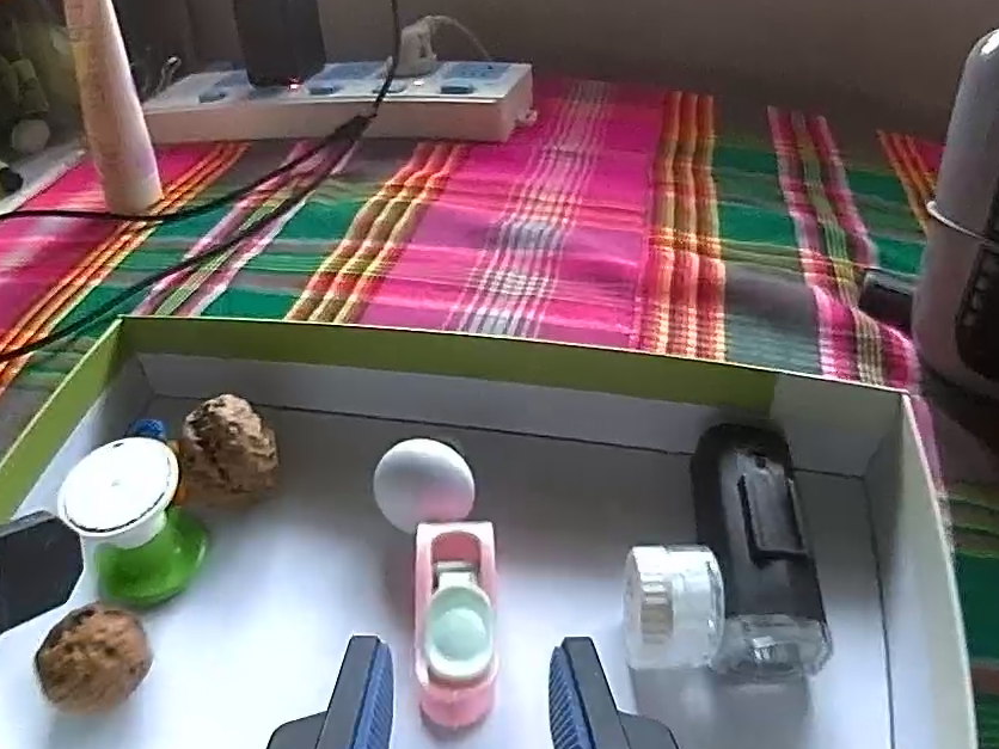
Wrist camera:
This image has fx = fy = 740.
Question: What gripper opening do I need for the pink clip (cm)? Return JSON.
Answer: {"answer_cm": 1.6}

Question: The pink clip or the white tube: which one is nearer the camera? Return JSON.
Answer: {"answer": "pink clip"}

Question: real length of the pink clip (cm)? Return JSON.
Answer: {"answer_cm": 4.7}

